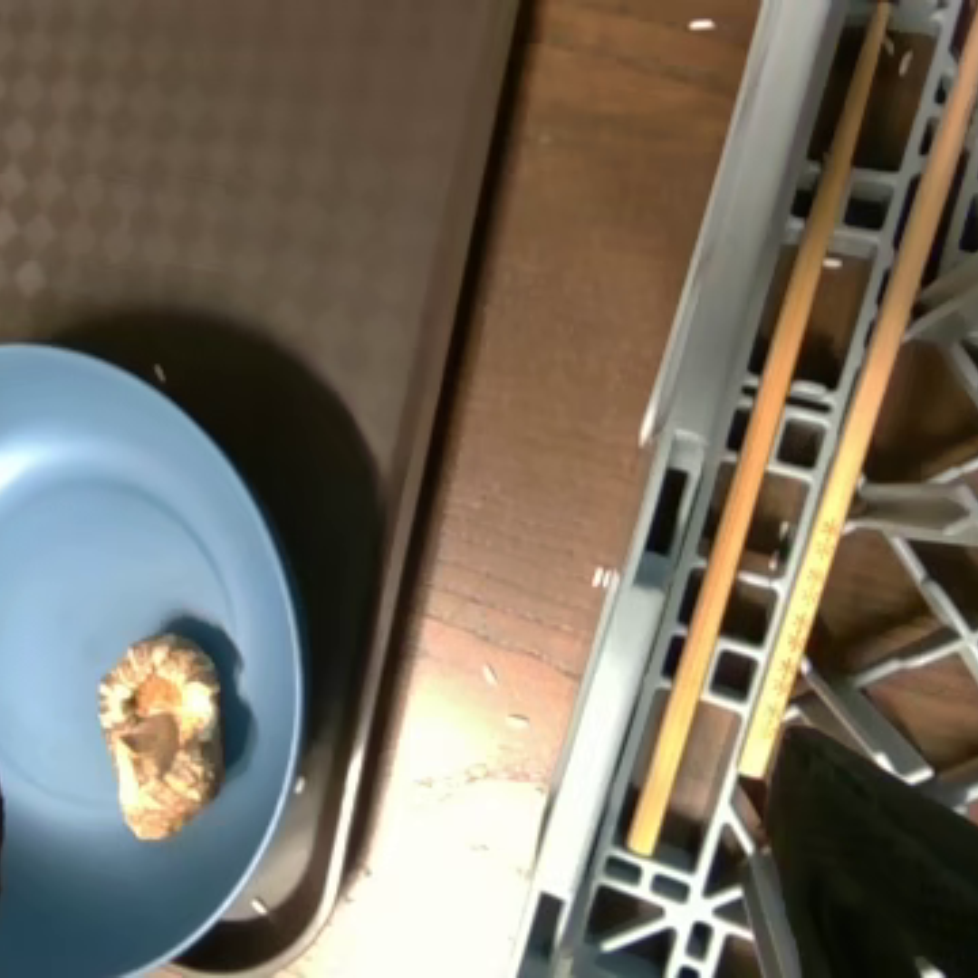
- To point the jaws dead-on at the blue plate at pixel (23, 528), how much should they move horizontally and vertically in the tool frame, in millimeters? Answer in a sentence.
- The sideways and vertical offset from the gripper's axis to the blue plate at pixel (23, 528) is 135 millimeters to the left and 77 millimeters down.
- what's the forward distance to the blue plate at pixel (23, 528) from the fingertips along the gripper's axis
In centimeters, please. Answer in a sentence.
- The gripper's remaining advance to be level with the blue plate at pixel (23, 528) is 21.3 centimeters.
